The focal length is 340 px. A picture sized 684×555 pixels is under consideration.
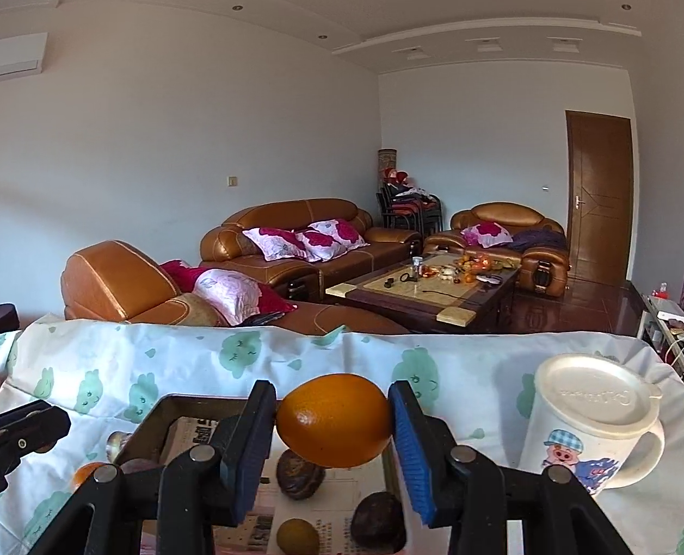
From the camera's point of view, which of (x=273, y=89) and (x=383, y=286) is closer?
(x=383, y=286)

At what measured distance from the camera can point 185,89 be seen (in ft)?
7.477

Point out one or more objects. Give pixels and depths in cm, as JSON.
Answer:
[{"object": "dark fruits", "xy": [300, 475], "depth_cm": 20.0}, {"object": "lidded mug", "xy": [592, 421], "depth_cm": 13.8}, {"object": "cloth", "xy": [238, 359], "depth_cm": 31.4}]

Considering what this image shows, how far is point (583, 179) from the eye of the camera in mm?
3151

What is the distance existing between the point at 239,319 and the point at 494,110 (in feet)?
13.165

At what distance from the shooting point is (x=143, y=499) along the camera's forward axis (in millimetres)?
56

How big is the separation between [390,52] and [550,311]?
351.2 cm

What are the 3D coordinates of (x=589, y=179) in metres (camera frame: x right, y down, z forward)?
(2.977, -1.243, 3.101)

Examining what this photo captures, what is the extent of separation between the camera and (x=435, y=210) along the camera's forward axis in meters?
4.141

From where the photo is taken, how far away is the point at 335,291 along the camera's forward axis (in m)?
1.788

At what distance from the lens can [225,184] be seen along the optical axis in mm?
2761

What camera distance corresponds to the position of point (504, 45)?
2.896 meters

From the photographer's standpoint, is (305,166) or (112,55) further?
(305,166)

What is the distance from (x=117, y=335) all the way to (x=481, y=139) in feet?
14.468

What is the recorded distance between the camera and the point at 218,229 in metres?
2.634

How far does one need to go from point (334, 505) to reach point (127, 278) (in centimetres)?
124.9

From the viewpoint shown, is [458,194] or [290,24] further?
[458,194]

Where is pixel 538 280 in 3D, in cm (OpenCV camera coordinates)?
(186.2, -0.6, 277.2)
